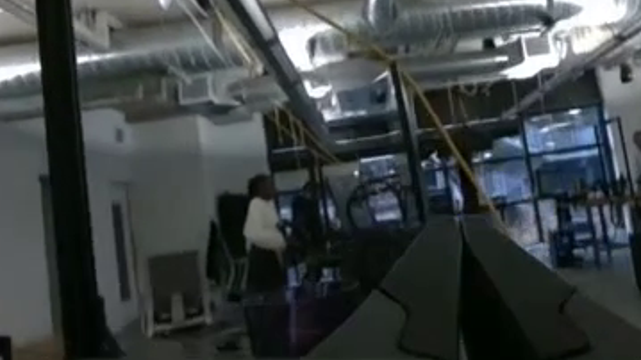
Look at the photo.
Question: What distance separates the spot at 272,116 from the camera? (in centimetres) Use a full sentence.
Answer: Looking through the camera, the spot at 272,116 is about 564 centimetres away.

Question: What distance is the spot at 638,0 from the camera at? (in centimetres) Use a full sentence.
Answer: The z-distance from the camera to the spot at 638,0 is 412 centimetres.

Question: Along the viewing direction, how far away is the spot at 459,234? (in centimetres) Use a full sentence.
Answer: The spot at 459,234 appears at a camera distance of 9 centimetres.

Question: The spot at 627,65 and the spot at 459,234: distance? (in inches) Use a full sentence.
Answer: The 3D distance between the spot at 627,65 and the spot at 459,234 comes to 234 inches.

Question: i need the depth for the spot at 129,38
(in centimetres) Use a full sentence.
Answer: From the viewpoint of this photo, the spot at 129,38 is 466 centimetres away.

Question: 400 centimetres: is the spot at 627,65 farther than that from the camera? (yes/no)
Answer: yes

